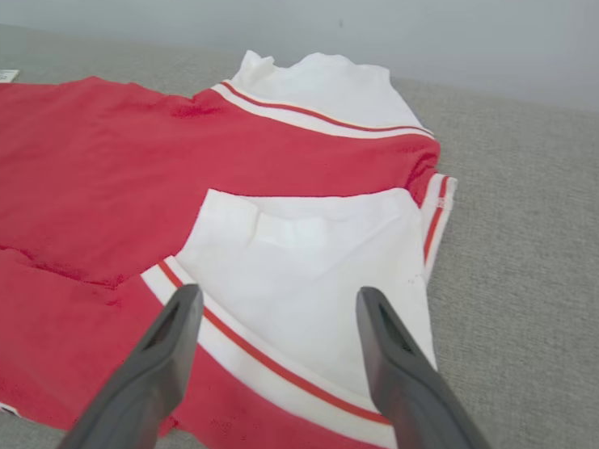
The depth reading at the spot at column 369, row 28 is 0.533 m.
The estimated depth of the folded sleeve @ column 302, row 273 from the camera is 0.201 m.
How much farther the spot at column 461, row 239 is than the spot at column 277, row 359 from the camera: 0.052 m.
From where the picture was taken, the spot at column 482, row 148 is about 0.273 m away.
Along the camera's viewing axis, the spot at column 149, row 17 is 0.613 m out.
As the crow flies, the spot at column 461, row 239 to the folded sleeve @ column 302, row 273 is 0.094 m.
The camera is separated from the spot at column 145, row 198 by 0.243 m.
